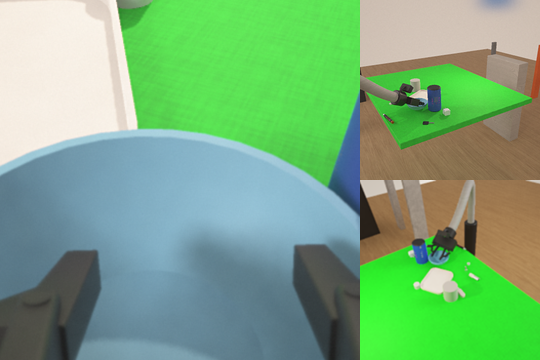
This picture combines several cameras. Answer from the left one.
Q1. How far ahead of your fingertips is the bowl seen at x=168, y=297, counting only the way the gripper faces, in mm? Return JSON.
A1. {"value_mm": 17}

